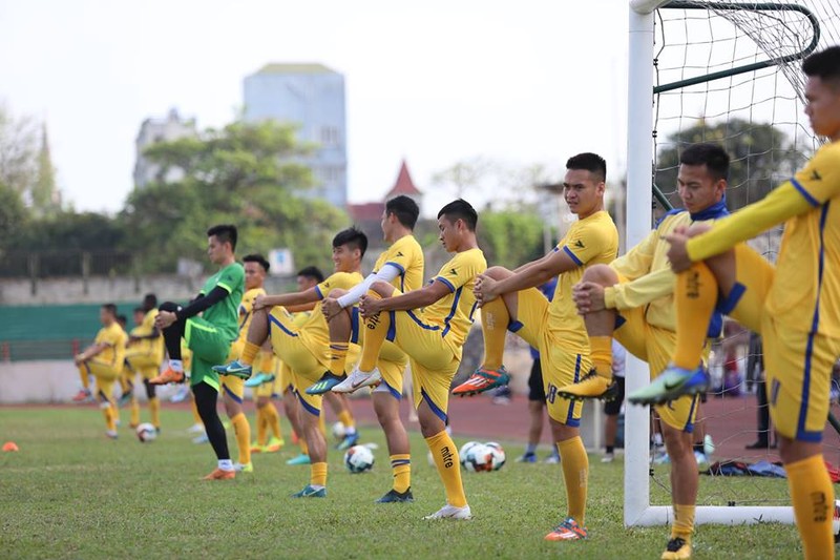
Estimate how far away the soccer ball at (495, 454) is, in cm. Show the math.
Edge pixels: (493, 442), (497, 470)
Physical size ≈ 33.8 cm
Size in pixels = √((497 - 493)² + (470 - 442)²) = 28 px
Focal length ≈ 1120 px
Distance from the camera = focal length · physical size / size in pixels = 1120 · 33.8 / 28 = 1352.0 cm
